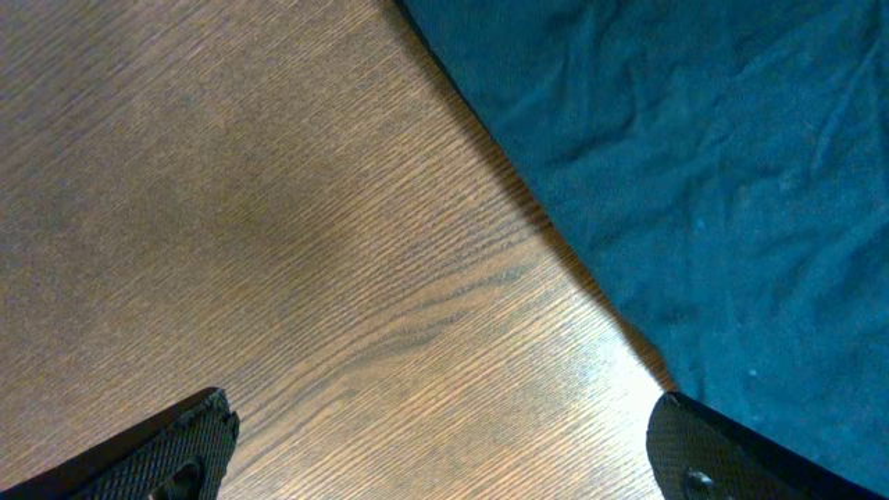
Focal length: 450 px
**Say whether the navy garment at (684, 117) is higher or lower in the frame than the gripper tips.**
Higher.

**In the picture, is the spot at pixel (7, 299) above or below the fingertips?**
Above.

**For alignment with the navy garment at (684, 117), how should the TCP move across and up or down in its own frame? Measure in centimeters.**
Right: 10.0 centimetres, up: 4.3 centimetres.

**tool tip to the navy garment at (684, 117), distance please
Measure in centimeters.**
Roughly 16.2 centimetres.

